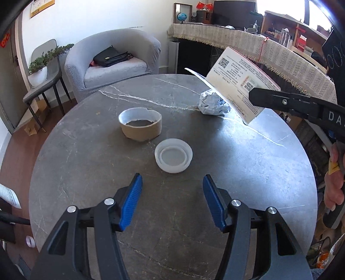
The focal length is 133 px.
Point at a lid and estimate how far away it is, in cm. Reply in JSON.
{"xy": [174, 155], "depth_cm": 14.6}
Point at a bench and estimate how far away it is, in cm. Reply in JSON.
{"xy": [248, 163], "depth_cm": 14.7}
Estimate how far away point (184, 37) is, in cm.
103.6
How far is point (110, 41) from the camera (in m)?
0.91
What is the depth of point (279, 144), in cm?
17.2
